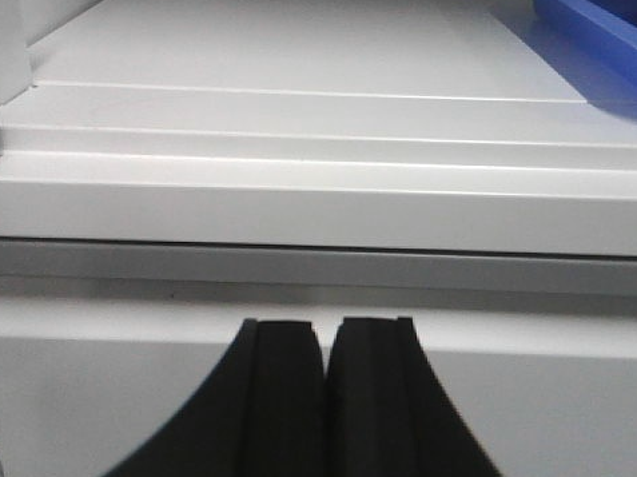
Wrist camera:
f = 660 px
Prompt: how far is point (x=184, y=189) from point (x=204, y=165) in real life
I need it in cm.
Response: 1.5

Prompt: In this picture, how far from the camera is point (x=414, y=163) in cm?
Response: 23.6

Prompt: Point (x=204, y=165) or point (x=79, y=66): which one is farther away from the camera?
Response: point (x=79, y=66)

